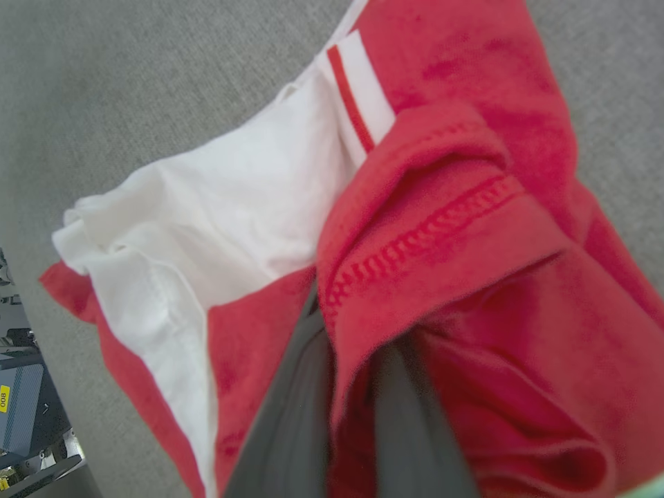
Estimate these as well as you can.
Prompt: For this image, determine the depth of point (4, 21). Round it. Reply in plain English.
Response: Point (4, 21) sits 17 centimeters from the camera.

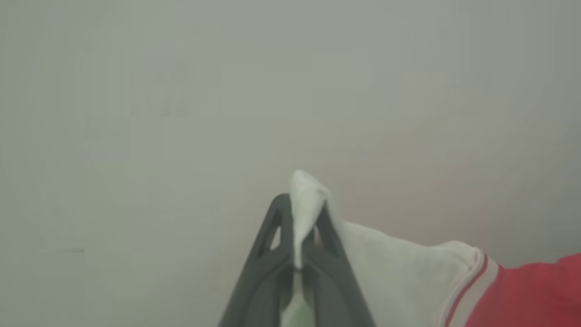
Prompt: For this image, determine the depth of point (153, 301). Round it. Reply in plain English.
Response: Point (153, 301) sits 33 centimeters from the camera.

